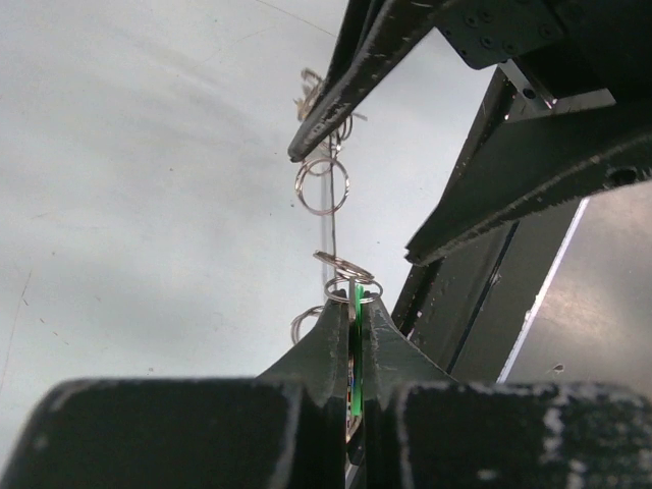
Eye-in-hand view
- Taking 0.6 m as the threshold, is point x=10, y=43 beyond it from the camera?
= no
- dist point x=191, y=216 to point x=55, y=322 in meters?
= 0.14
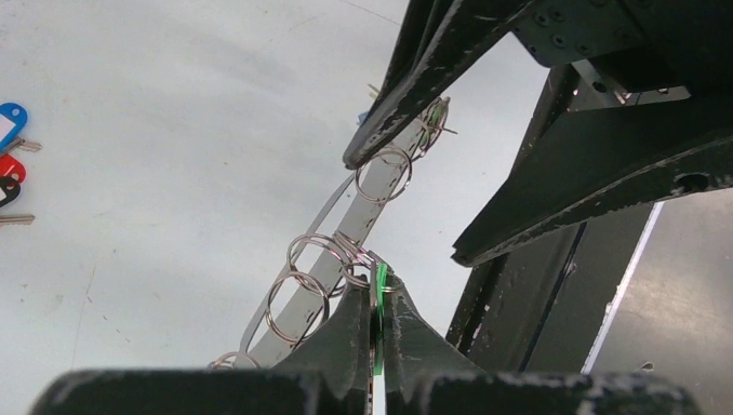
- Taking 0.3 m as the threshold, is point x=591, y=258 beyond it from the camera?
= yes
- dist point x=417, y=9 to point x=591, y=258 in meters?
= 0.35
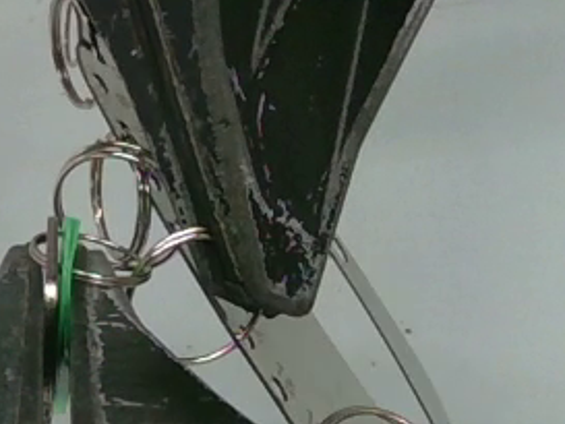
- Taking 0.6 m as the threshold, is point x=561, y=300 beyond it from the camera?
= no
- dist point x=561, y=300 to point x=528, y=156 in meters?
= 0.06
